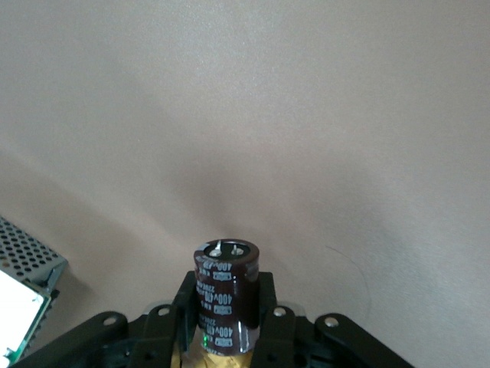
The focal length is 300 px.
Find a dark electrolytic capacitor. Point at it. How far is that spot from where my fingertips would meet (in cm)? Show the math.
Where the fingertips would meet: at (228, 299), depth ≈ 16.4 cm
Dark electrolytic capacitor: at (227, 262), depth ≈ 12.5 cm
Forward = object depth − fingertip depth = 12.5 − 16.4 = -3.9 cm
Right of the fingertips ≈ 0.2 cm
Down from the fingertips ≈ -3.1 cm
Distance = √(forward² + right² + down²) = √((-3.9)² + 0.2² + (-3.1)²) = 5.0 cm
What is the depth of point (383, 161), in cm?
18.7
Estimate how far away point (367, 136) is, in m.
0.186
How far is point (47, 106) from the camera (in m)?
0.201
